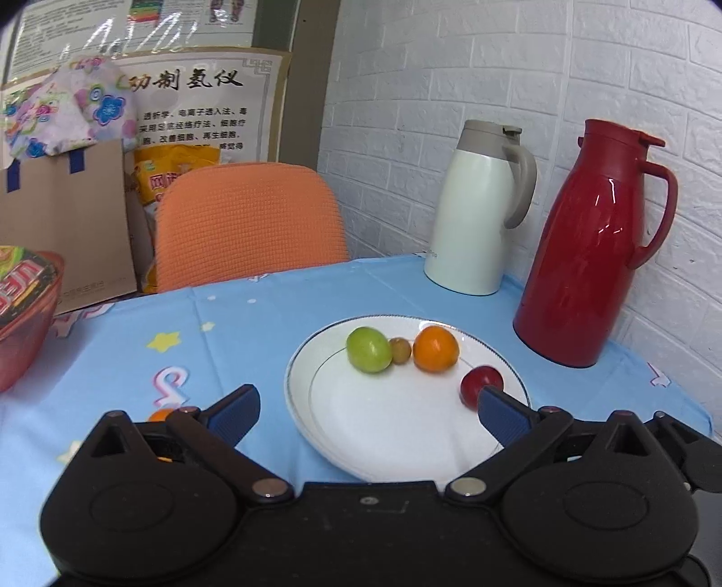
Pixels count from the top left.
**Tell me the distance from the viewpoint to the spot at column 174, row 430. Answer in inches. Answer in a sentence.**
From where the picture was taken, the spot at column 174, row 430 is about 3.0 in away.

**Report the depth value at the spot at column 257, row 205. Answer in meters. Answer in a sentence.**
The z-distance from the camera to the spot at column 257, row 205 is 0.544 m.

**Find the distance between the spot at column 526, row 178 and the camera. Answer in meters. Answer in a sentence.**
The distance from the camera to the spot at column 526, row 178 is 0.365 m.

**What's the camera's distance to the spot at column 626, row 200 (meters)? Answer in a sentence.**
From where the picture was taken, the spot at column 626, row 200 is about 0.274 m away.

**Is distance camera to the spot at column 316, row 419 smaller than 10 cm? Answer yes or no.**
No

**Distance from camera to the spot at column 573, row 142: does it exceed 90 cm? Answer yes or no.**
No

